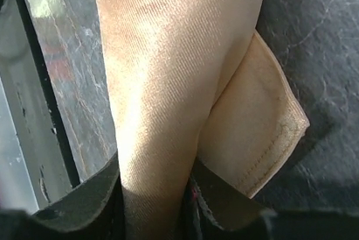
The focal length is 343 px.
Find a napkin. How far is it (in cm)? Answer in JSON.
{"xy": [171, 23], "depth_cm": 9.1}
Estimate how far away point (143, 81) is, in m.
0.095
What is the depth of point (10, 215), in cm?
3.7
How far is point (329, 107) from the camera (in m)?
0.095
